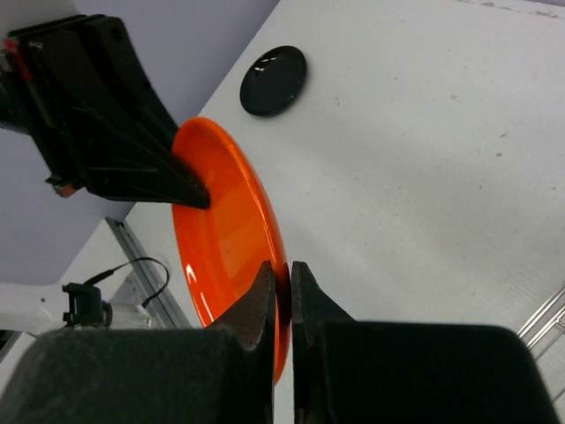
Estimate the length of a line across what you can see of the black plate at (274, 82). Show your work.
Real size ~ 14.9 cm
Edge pixels: (245, 110), (303, 53)
Apparent size = sqrt((303 - 245)**2 + (110 - 53)**2) = 81 px
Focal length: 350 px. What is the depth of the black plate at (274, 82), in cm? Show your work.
Distance = focal length * real size / apparent size = 350 * 14.9 / 81 = 64.4 cm
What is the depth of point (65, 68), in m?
0.179
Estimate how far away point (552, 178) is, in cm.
38.8
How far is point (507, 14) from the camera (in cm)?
47.2
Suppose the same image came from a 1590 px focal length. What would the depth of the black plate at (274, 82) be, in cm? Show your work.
Distance = focal length * real size / apparent size = 1590 * 14.9 / 81 = 292.5 cm
